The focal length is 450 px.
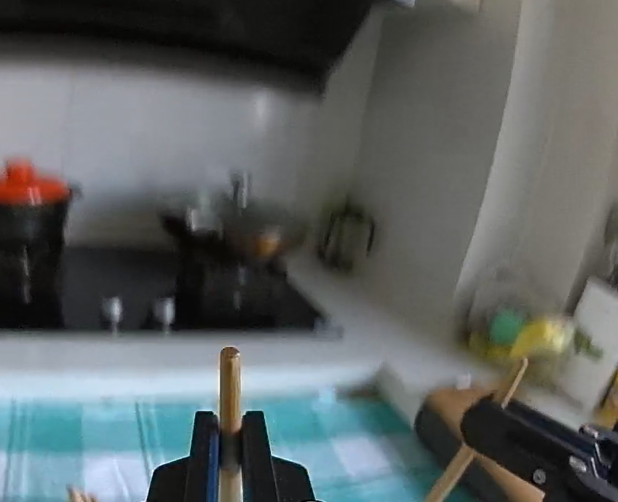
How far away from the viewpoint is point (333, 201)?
126.9cm

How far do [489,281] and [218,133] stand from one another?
717 millimetres

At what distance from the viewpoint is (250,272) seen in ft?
2.605

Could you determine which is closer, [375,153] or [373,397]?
[373,397]

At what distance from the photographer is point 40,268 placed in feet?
2.192

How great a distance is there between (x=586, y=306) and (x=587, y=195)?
226mm

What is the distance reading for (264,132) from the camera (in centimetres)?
112.2

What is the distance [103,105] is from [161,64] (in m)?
0.164

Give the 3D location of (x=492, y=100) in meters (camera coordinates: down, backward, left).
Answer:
(-0.312, -0.833, -0.382)

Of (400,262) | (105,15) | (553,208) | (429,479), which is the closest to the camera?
(429,479)

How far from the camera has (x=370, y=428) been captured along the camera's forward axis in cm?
65.2

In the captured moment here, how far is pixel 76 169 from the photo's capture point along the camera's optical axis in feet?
3.088

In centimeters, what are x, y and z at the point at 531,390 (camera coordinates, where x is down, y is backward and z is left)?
(25.6, -79.3, -45.7)

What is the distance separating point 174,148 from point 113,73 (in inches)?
9.33

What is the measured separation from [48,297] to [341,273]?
2.458 ft

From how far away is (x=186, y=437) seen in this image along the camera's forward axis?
525 mm

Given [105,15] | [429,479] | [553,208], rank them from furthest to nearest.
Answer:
[553,208] > [105,15] > [429,479]

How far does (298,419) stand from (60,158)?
2.567 ft

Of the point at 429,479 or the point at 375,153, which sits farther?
the point at 375,153

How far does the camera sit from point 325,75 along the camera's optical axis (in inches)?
40.12

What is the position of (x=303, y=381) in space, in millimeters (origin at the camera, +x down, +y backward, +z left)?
(203, -686, 6)

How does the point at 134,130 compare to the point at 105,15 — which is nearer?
the point at 105,15

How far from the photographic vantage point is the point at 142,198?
1037mm
